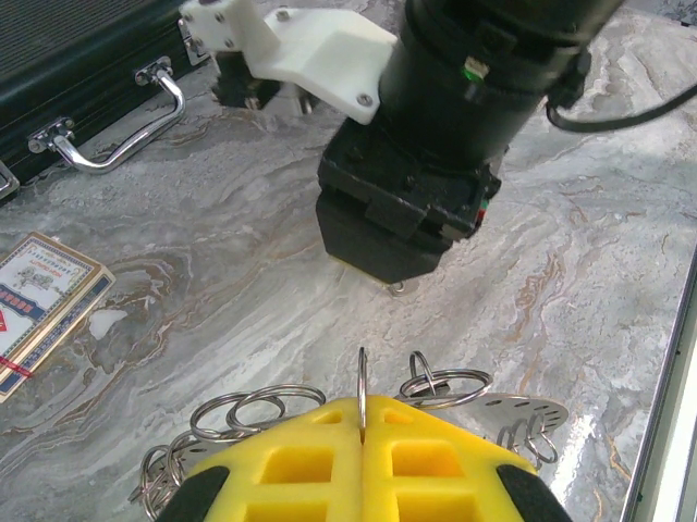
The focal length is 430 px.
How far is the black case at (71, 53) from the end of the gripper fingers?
33.7 centimeters away.
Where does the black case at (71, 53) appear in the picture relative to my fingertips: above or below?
In the picture, the black case at (71, 53) is above the fingertips.
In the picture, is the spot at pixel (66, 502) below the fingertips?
Yes.
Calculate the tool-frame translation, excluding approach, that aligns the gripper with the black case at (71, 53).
Move 20.2 centimeters left and 7.6 centimeters up.
